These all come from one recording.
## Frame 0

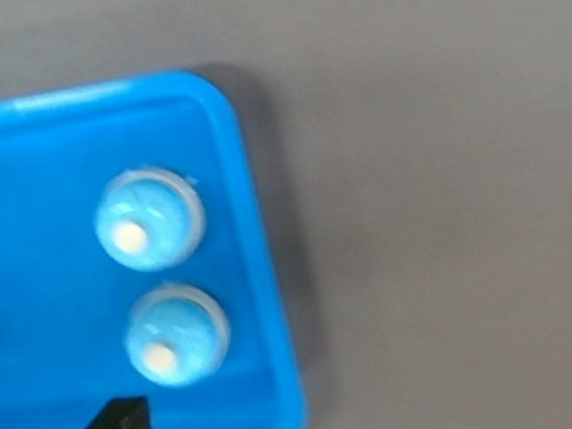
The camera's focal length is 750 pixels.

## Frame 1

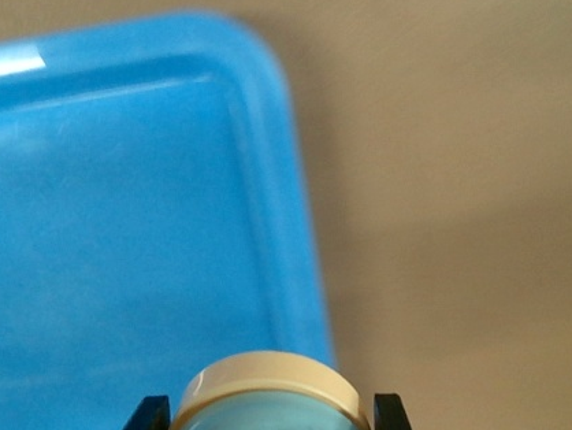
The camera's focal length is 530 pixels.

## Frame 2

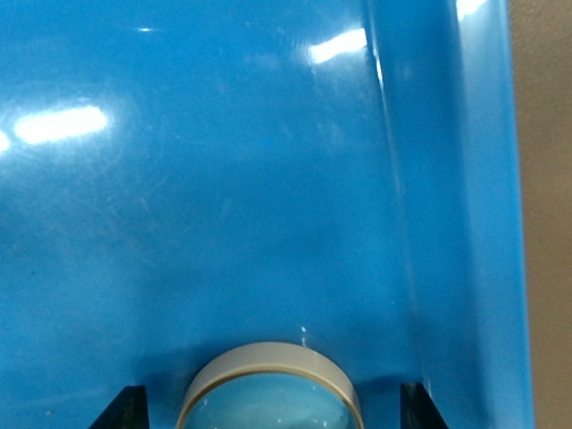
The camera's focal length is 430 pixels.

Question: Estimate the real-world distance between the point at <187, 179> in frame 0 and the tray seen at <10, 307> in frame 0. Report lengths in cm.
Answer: 16.0 cm

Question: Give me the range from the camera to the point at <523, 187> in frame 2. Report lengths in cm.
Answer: 13.3 cm

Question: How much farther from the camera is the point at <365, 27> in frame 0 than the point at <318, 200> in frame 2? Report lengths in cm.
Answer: 31.9 cm

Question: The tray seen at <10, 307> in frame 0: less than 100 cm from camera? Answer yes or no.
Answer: Yes

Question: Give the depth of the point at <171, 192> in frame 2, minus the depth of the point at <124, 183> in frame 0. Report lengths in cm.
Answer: -35.9 cm

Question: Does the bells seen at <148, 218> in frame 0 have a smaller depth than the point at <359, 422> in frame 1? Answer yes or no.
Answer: No

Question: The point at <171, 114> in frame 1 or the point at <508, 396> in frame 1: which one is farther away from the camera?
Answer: The point at <508, 396> in frame 1

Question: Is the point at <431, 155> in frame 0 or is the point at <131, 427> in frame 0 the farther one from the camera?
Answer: The point at <431, 155> in frame 0

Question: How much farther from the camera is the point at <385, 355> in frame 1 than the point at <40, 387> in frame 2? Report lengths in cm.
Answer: 12.5 cm

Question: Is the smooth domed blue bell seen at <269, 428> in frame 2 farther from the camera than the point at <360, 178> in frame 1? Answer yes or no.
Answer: No

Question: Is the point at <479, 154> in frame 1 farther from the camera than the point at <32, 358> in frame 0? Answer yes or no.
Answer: No

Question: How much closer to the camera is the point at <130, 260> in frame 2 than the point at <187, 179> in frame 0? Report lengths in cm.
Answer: 36.9 cm

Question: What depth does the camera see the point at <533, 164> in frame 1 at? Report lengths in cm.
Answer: 24.1 cm

